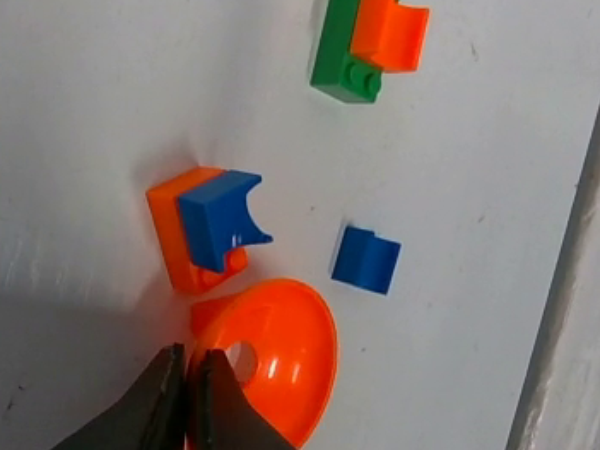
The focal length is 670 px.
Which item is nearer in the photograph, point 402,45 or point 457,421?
point 402,45

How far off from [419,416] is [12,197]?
6.75 inches

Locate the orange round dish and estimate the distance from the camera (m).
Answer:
(276, 356), 0.154 m

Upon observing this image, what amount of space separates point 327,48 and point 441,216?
3.19 inches

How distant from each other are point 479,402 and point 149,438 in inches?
8.33

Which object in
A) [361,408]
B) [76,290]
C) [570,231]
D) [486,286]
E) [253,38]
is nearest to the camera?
[76,290]

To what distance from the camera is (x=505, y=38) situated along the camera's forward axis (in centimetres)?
24.1

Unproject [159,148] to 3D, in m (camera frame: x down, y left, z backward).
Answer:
(-0.016, 0.030, -0.141)

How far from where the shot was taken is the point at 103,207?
133mm

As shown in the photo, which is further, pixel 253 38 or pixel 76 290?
pixel 253 38

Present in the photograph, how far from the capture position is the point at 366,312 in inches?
8.11

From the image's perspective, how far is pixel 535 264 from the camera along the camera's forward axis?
11.50 inches

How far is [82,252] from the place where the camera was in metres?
0.130

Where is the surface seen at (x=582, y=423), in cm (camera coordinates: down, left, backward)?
(10.2, -14.4, -35.4)

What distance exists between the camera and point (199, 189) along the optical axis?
13.9cm

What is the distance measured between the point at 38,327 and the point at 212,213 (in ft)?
0.136

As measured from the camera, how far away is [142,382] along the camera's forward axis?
4.56 inches

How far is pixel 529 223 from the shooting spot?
28.0cm
